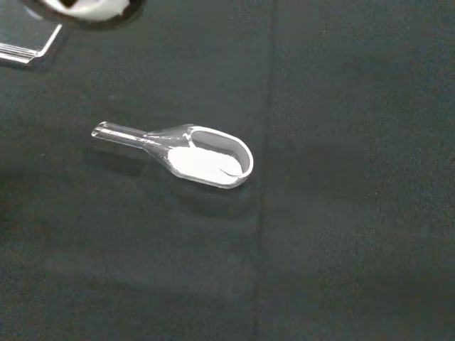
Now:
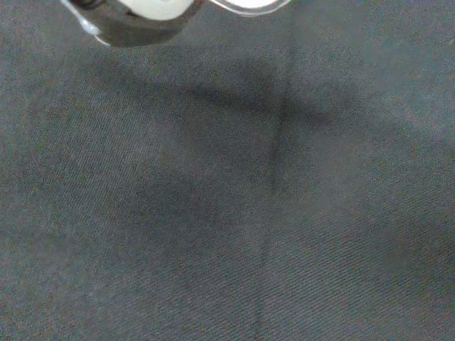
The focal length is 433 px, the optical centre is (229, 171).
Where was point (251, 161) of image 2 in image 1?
[246, 235]
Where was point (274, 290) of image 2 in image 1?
[262, 308]
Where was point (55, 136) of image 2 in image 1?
[139, 228]
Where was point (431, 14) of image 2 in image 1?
[351, 131]
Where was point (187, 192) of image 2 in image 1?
[212, 256]
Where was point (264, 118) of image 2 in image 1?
[252, 209]
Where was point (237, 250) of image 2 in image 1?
[242, 287]
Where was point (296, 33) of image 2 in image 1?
[268, 152]
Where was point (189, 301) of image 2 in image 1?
[219, 315]
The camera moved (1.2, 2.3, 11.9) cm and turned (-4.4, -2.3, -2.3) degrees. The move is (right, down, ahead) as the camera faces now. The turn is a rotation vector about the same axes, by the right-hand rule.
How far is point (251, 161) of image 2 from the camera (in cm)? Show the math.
Match in image 1: (246, 235)
Lens distortion: small
Without the rotation = (246, 235) rotated by (4.4, 2.3, 2.3) degrees = (261, 202)
Disparity in y = 202 - 161 = 41 px
Pixels from centre = 202 - 171 = 31 px
Depth = (focal length * move down - pixels from centre * move ahead) / disparity = (433 * 2.3 - 31 * 11.9) / 41 = (995.9 - 368.9) / 41 = 627 / 41 = 15.3 cm
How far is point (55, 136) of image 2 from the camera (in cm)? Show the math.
Match in image 1: (139, 228)
Lens distortion: small
Without the rotation = (139, 228) rotated by (4.4, 2.3, 2.3) degrees = (156, 191)
Disparity in x = 156 - 55 = 101 px
Pixels from centre = 156 - 229 = -73 px
Depth = (focal length * move right - pixels from centre * move ahead) / disparity = (433 * 1.2 - (-73) * 11.9) / 101 = (519.6 - (-868.7)) / 101 = 1388.3 / 101 = 13.7 cm
